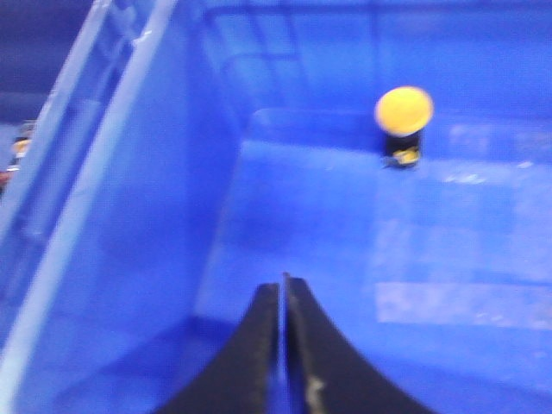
[request] If this photo were flipped top-to-bottom, on which side would the yellow cap at 405,108 appear, right or left?
[reply] right
[request] Seen from the camera, to align the gripper with the yellow cap at 405,108, should I move the yellow cap at 405,108 left or right?
[reply] left
